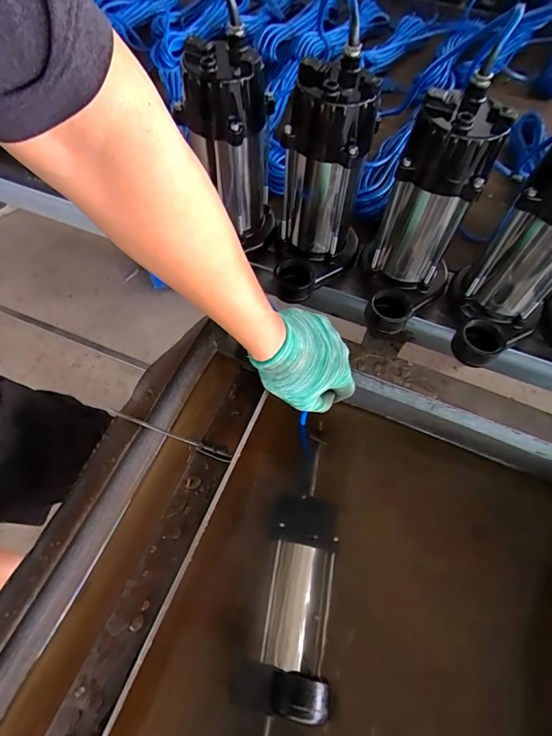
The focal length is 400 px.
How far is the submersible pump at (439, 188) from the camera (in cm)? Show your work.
Edge pixels: (485, 74), (376, 332)
Real size ≈ 32.8 cm
Size in pixels = √((485 - 376)² + (332 - 74)²) = 280 px
Depth = focal length · real size / size in pixels = 400 · 32.8 / 280 = 46.9 cm
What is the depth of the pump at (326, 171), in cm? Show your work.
Edge pixels: (326, 61), (304, 300)
Real size ≈ 29.0 cm
Size in pixels = √((326 - 304)² + (300 - 61)²) = 240 px
Depth = focal length · real size / size in pixels = 400 · 29.0 / 240 = 48.3 cm
